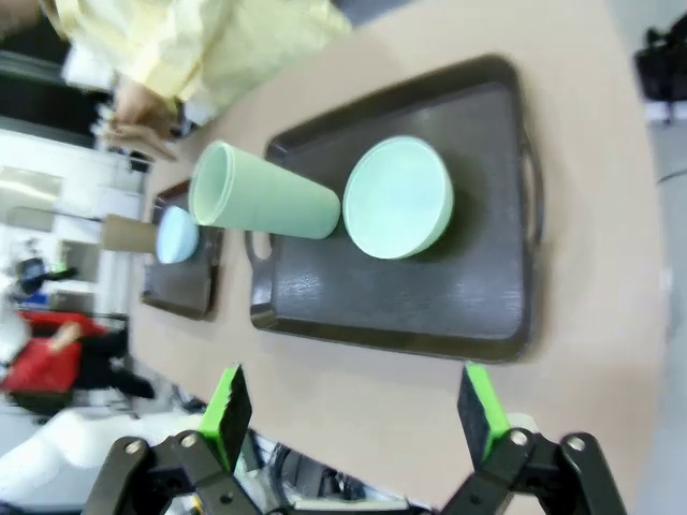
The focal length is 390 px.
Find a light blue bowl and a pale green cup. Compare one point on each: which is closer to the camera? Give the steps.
Light blue bowl: at (177, 231), depth ≈ 70.0 cm
Pale green cup: at (244, 192), depth ≈ 36.5 cm
Compare the depths: 36.5 < 70.0
Answer: pale green cup
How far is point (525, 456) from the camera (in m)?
0.09
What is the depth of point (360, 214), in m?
0.39
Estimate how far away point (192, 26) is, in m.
0.57
